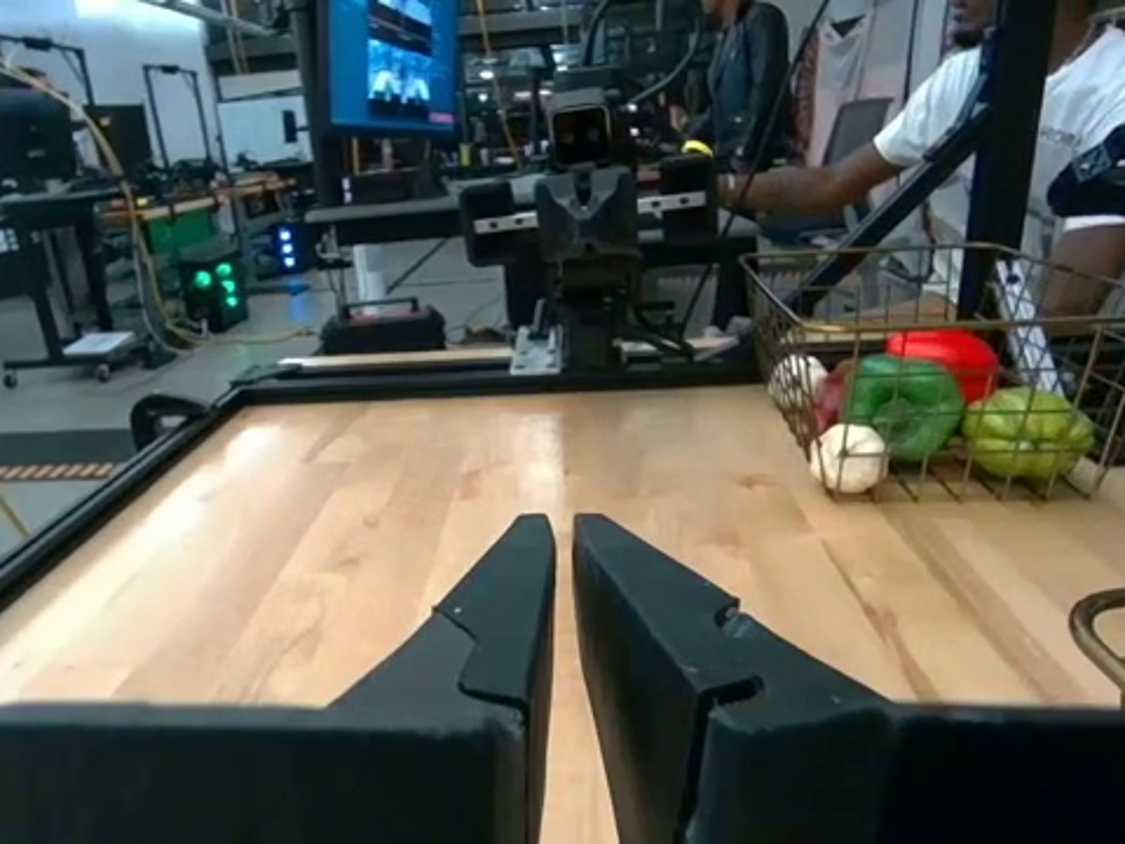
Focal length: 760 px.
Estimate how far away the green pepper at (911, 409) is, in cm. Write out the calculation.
Actual size ≈ 7.3 cm
Edge pixels: (850, 389), (957, 425)
Apparent size = √((957 - 850)² + (425 - 389)²) = 113 px
Distance from the camera = focal length × actual size / apparent size = 760 × 7.3 / 113 = 49.1 cm
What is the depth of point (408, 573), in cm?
46.1
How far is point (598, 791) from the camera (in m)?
0.297
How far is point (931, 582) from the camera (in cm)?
40.8
